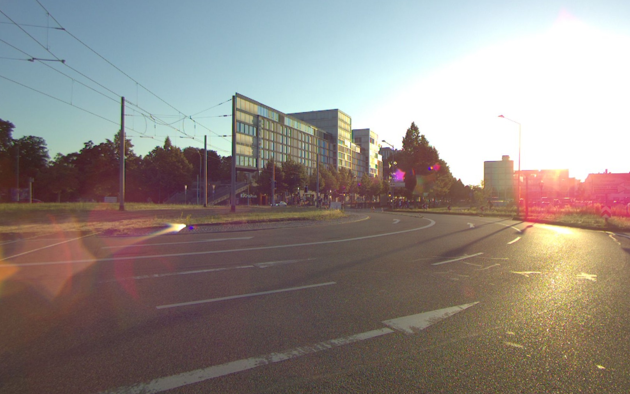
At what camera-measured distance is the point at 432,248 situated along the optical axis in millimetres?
10238

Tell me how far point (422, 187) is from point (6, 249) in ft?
207

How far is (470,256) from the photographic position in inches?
363

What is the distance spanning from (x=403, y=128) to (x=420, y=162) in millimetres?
7658

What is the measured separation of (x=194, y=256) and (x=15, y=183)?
85733 millimetres

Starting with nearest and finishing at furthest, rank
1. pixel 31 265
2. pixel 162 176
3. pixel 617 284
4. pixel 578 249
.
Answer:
pixel 617 284 < pixel 31 265 < pixel 578 249 < pixel 162 176

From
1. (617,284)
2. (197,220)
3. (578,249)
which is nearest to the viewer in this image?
(617,284)

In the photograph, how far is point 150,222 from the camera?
15.0 metres

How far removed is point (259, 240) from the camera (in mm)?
11260

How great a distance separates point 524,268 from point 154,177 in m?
69.1

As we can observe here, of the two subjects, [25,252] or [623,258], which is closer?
[25,252]

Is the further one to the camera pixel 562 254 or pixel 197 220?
pixel 197 220

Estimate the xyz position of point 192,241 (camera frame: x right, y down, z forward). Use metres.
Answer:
(-3.48, 1.20, 10.83)

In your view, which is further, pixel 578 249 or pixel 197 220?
pixel 197 220

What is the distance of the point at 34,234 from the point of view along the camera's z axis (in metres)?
11.7

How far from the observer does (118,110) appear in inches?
1164

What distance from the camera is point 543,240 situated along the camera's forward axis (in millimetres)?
12903

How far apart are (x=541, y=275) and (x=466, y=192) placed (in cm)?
6706

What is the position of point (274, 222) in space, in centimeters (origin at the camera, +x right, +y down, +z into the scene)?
(-178, 107, 1666)

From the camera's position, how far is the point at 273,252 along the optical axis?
9.27m

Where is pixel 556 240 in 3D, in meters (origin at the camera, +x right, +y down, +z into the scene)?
(8.15, 1.39, 13.12)

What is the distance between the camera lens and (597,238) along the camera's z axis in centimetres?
1418

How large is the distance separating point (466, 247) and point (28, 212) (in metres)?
22.0
